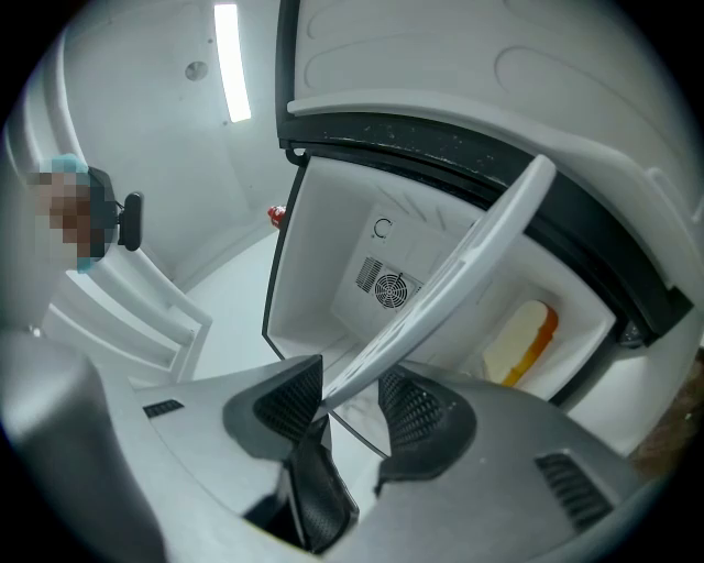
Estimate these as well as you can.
What is the distance between the camera and the spot at column 442, row 202? Tell me briefly.
Somewhere near 13.5 centimetres.
Is the camera more than 70 centimetres away from the spot at column 284, row 271?
No
What's the z-distance of the spot at column 306, row 236 from the camera? Tell me briefly.
I'd say 28.3 centimetres.
Tell me the distance from the camera to the spot at column 292, row 375. Tell me briefly.
It's roughly 6.8 centimetres from the lens.
Which object has the greater depth, the spot at column 417, row 252 or the spot at column 263, row 234? Tell me briefly.
My answer is the spot at column 263, row 234.
Give me the depth of the spot at column 230, row 242. Tell me briefly.
It's 168.9 centimetres away.
